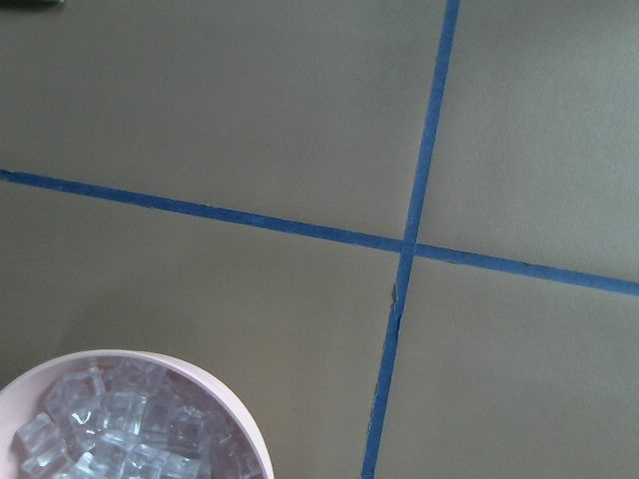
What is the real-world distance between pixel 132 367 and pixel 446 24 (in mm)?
346

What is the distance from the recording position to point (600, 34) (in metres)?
0.358

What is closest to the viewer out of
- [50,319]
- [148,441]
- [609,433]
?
[148,441]

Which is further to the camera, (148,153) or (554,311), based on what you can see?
(148,153)

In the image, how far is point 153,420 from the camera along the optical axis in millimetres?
309

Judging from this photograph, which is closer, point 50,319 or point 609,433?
point 609,433

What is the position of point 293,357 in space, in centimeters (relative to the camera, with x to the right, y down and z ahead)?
(-2.2, 9.3, 36.0)

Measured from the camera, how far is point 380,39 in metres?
0.371

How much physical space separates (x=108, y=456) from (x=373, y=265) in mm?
225

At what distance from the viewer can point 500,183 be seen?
0.356 m

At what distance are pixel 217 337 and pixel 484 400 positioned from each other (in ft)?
0.691

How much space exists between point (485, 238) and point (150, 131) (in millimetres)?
282

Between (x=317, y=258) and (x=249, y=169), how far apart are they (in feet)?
0.298

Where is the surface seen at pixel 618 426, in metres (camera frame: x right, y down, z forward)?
(0.220, 0.140, 0.339)

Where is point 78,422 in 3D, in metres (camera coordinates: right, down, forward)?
(-0.161, 0.123, 0.307)

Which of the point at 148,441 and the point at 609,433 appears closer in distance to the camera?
the point at 148,441

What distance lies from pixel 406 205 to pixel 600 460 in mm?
237

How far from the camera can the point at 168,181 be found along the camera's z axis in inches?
14.82

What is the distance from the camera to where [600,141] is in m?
0.353

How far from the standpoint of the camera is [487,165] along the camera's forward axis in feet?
1.174

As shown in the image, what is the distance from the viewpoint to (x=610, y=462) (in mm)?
338

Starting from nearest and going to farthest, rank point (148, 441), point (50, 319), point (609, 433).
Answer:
point (148, 441), point (609, 433), point (50, 319)

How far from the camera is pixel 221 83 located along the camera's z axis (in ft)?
1.241
